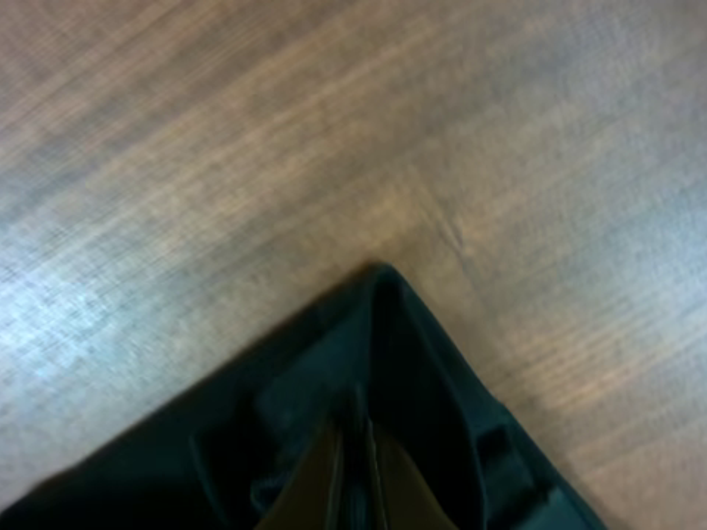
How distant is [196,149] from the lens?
135mm

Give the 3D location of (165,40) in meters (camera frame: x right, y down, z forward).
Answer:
(-0.050, -0.060, 0.128)

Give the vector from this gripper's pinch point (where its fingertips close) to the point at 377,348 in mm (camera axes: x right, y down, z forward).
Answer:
(6, -8, 56)

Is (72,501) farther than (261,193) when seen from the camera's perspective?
Yes

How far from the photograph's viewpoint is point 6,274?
0.143 metres

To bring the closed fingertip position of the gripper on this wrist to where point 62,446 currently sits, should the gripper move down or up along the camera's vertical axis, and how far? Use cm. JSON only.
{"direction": "down", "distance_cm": 2.6}

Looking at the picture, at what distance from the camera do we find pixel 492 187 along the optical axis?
14.0cm

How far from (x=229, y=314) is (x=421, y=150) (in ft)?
0.250

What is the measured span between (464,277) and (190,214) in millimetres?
84

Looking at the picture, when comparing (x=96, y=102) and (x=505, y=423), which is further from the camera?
(x=505, y=423)

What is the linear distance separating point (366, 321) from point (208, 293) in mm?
49

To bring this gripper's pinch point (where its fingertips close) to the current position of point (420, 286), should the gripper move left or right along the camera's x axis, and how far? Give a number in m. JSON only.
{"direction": "right", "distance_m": 0.019}

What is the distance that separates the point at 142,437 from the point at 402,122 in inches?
5.13

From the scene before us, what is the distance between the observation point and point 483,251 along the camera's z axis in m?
0.145

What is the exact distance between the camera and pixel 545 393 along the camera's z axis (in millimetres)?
159

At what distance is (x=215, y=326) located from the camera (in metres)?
0.149

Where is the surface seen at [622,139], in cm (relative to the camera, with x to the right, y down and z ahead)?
(7.9, -3.7, 13.8)

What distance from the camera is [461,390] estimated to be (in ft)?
0.509

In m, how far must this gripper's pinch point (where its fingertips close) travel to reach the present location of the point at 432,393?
0.065

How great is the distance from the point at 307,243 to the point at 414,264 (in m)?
0.033

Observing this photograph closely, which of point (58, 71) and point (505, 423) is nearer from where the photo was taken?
point (58, 71)

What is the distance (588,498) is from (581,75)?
146mm

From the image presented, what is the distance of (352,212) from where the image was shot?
0.463 ft

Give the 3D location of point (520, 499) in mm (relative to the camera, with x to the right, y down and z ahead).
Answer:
(59, 83, 167)

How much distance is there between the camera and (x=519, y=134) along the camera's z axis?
0.137 metres
